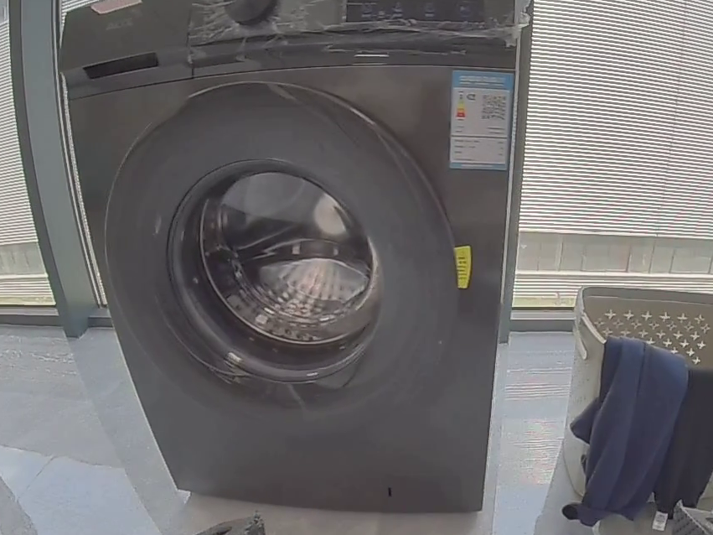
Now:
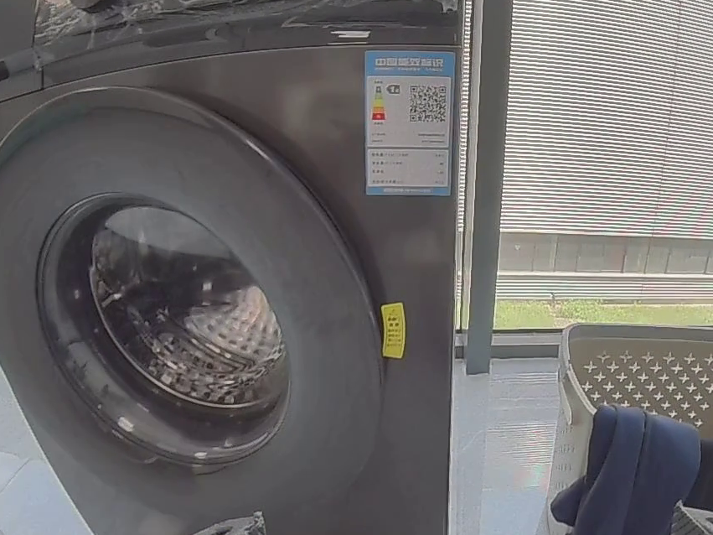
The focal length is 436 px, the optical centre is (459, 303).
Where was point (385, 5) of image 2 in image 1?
[468, 40]
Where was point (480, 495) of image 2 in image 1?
[505, 437]
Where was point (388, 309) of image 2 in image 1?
[459, 250]
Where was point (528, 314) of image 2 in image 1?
[538, 302]
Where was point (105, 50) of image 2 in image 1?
[253, 53]
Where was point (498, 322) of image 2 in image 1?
[517, 302]
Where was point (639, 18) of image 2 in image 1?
[642, 30]
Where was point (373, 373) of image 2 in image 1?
[451, 298]
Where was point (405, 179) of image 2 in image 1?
[476, 158]
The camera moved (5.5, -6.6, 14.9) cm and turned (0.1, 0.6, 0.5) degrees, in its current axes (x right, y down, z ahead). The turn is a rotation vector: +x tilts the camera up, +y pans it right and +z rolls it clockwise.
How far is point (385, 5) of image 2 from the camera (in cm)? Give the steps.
Match in image 1: (468, 40)
Lens distortion: too large to triangulate
Depth by eye ≈ 26.8 cm
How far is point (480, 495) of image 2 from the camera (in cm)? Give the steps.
Match in image 1: (505, 437)
Lens distortion: too large to triangulate
Depth by eye ≈ 78.6 cm
